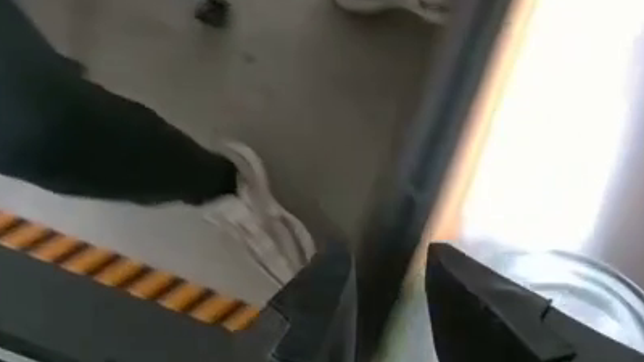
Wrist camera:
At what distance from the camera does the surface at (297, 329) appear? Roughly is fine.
around 7cm

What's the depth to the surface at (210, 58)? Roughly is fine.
around 93cm

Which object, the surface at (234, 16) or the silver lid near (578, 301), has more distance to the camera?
the surface at (234, 16)

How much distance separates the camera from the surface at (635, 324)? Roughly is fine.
around 16cm

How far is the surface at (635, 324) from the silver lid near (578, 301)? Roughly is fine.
around 2cm

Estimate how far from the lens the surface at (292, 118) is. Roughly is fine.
around 93cm

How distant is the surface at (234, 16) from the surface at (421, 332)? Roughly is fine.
around 85cm

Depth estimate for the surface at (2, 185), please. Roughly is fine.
around 94cm

